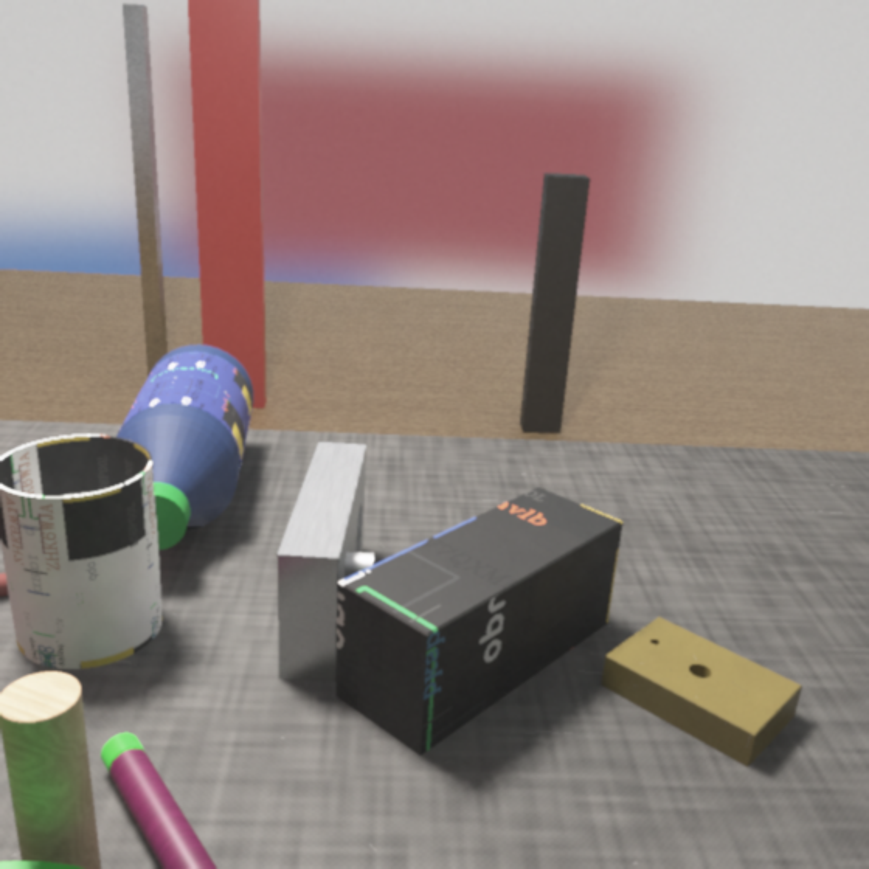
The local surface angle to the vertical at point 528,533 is 90°.
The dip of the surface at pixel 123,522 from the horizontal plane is 90°.
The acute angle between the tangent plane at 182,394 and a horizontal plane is 4°.
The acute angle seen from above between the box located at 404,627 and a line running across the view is 47°.
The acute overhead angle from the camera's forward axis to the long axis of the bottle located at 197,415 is 7°.
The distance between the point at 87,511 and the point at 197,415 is 13.0 centimeters.
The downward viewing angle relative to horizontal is 22°.
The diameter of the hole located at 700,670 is 0.9 centimeters.
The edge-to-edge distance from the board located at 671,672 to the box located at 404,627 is 2.4 centimeters.
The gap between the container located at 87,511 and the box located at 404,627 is 9.1 centimeters.
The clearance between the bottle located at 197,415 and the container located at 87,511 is 0.5 centimeters.
